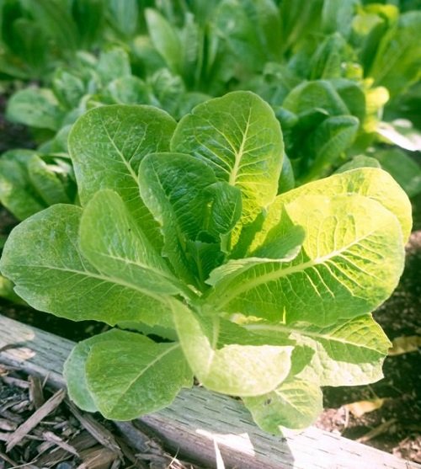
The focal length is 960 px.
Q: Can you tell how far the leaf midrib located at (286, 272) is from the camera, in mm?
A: About 698mm.
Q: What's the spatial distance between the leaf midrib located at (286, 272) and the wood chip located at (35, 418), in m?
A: About 0.223m.
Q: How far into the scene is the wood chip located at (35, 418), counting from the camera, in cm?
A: 73.4cm from the camera.
